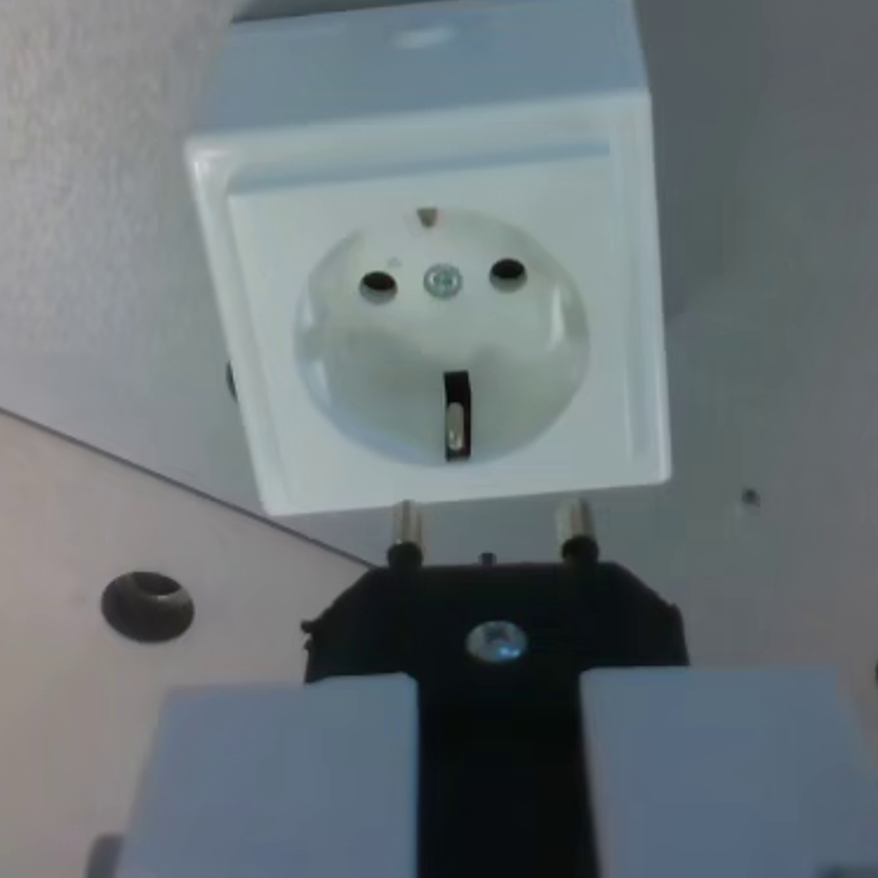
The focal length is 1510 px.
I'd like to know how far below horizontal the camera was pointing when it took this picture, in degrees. Roughly 55°.
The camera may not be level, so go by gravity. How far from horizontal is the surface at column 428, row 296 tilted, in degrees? Roughly 1°.
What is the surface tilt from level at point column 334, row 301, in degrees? Roughly 69°.
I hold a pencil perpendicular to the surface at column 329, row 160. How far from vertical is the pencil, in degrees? Roughly 27°.
